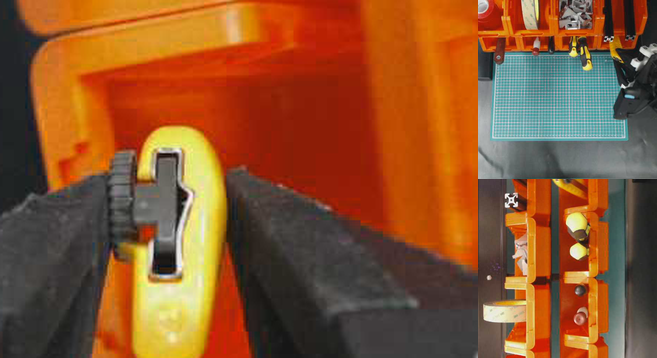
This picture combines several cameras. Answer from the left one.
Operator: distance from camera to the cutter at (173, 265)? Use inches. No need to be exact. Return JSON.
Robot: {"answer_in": 5}
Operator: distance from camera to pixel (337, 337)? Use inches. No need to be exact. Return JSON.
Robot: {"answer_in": 3}
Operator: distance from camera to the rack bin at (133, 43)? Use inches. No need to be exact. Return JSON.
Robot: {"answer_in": 8}
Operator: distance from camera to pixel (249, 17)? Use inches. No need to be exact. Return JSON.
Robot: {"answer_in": 8}
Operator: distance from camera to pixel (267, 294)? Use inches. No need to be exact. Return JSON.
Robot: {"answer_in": 5}
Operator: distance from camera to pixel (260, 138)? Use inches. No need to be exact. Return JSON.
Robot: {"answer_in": 13}
